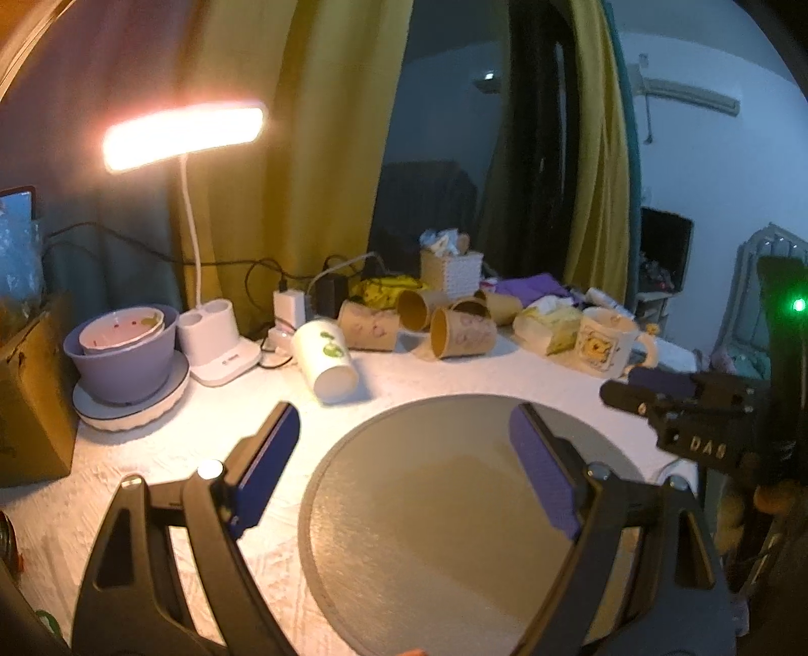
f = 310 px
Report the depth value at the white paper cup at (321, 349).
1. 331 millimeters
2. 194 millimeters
1. 331 millimeters
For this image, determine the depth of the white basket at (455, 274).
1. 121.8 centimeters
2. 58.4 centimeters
2. 58.4 centimeters
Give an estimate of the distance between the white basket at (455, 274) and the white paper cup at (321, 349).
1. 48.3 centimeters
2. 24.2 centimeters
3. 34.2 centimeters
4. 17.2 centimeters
3. 34.2 centimeters
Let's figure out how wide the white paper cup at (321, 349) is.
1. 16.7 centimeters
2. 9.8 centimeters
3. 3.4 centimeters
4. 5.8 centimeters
4. 5.8 centimeters
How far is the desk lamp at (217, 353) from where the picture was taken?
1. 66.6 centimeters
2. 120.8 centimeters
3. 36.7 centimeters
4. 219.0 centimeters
3. 36.7 centimeters
